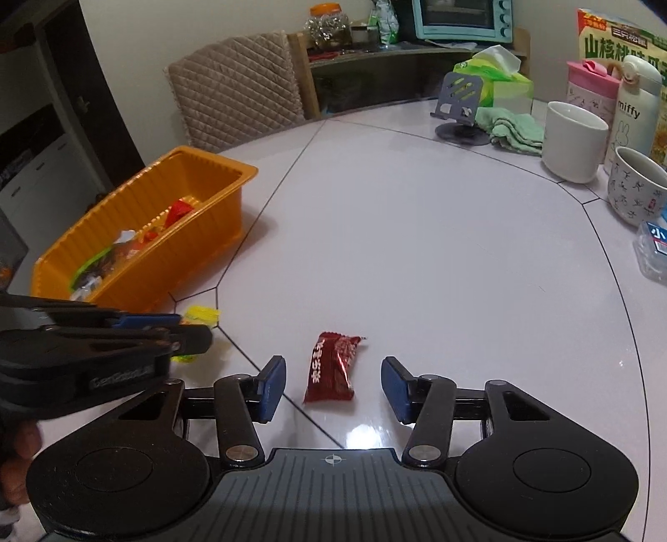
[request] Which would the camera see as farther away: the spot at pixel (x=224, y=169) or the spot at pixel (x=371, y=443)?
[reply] The spot at pixel (x=224, y=169) is the more distant one.
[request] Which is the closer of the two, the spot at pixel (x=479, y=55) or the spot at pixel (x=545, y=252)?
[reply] The closer one is the spot at pixel (x=545, y=252).
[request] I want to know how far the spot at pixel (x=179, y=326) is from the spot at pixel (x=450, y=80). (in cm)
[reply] It's about 43.7 centimeters.
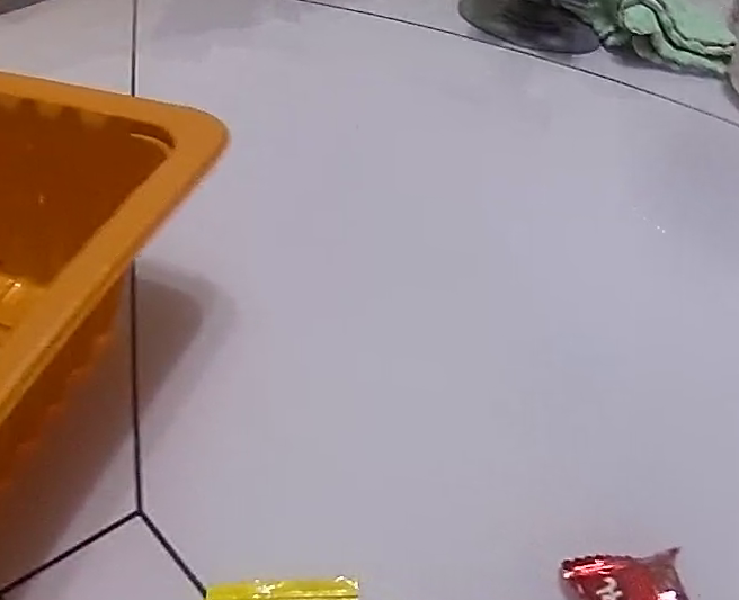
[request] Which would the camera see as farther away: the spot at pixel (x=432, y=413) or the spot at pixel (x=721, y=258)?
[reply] The spot at pixel (x=721, y=258) is the more distant one.
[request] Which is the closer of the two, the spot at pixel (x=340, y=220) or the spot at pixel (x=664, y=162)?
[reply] The closer one is the spot at pixel (x=340, y=220).
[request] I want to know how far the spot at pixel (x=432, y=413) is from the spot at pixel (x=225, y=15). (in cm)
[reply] It's about 29.8 centimeters.
